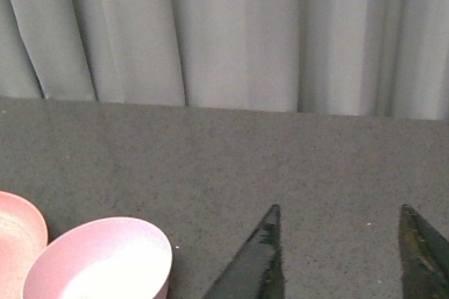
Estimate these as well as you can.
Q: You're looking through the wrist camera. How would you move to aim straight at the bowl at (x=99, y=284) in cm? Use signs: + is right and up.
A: (-18.9, -28.4)
